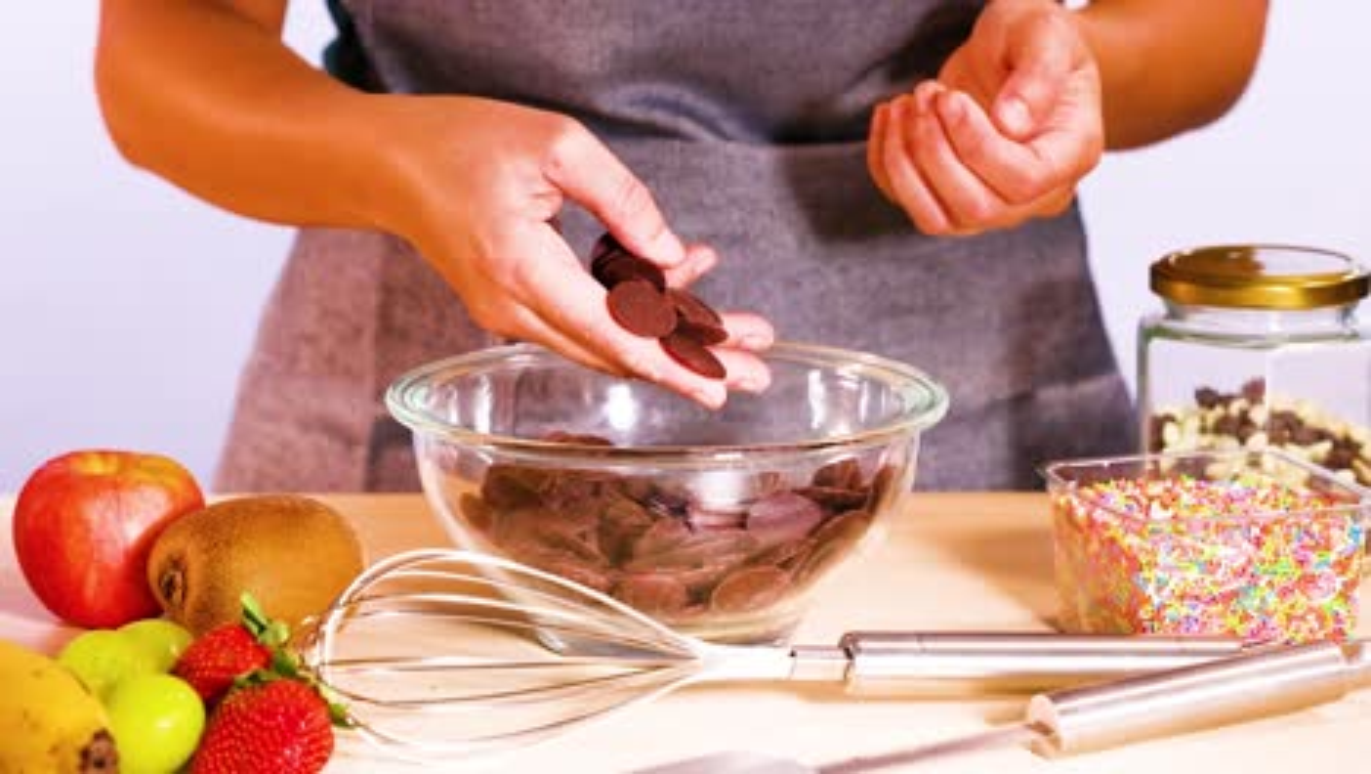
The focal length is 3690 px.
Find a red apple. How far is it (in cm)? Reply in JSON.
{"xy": [98, 532], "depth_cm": 119.2}
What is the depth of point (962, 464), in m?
1.497
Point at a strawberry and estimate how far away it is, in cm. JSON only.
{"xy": [221, 661], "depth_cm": 108.1}
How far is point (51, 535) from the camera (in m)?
1.192
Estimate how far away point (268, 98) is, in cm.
133.4
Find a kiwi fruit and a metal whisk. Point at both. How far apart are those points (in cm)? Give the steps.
Kiwi fruit: at (253, 561), depth ≈ 116.3 cm
Metal whisk: at (619, 655), depth ≈ 116.8 cm
Offset across the image ≈ 11.9 cm
Depth offset = 116.8 − 116.3 = 0.5 cm
Total distance = √(offset across the image² + depth offset²) = √(11.9² + 0.5²) = 11.9 cm
